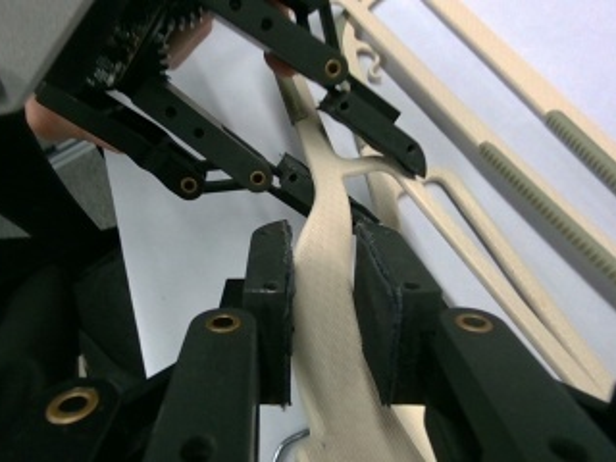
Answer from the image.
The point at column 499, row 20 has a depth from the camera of 217 mm.
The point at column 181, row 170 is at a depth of 133 mm.
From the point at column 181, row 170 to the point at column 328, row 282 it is 67 mm.
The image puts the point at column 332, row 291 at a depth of 93 mm.
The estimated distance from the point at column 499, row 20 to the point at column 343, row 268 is 189 mm.
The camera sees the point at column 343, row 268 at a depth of 97 mm.
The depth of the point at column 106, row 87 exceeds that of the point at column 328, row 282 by 27 mm.
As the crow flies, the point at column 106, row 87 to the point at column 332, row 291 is 90 mm.
